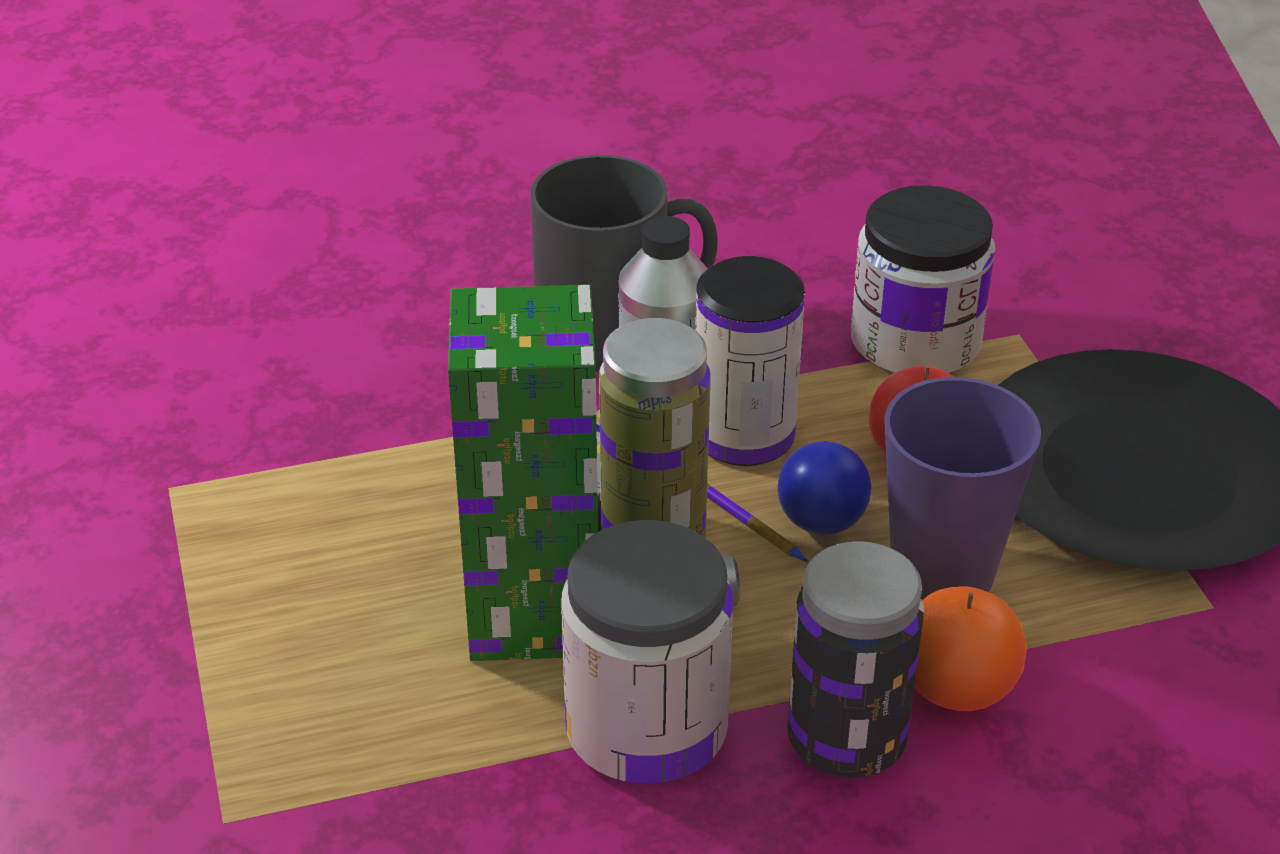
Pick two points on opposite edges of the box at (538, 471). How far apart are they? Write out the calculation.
Physical size: about 7.3 cm
Endpoints: (456, 474), (596, 470)
Apparent size = sqrt((596 - 456)^2 + (474 - 470)^2) = 140 px
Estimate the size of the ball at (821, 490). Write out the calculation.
Physical size: about 5.6 cm
Endpoints: (791, 521), (857, 455)
Apparent size = sqrt((857 - 791)^2 + (521 - 455)^2) = 93 px
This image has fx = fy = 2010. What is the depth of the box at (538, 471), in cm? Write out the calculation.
Depth = focal length * physical size / apparent size = 2010 * 7.3 / 140 = 104.8 cm
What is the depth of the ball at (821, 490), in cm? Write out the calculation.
Depth = focal length * physical size / apparent size = 2010 * 5.6 / 93 = 121.0 cm
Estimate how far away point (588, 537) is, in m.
1.091
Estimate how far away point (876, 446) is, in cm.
129.4
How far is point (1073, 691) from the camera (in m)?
1.132
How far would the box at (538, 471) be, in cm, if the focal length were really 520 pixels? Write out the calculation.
Depth = focal length * physical size / apparent size = 520 * 7.3 / 140 = 27.1 cm
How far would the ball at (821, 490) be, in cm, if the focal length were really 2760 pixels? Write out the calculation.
Depth = focal length * physical size / apparent size = 2760 * 5.6 / 93 = 166.2 cm
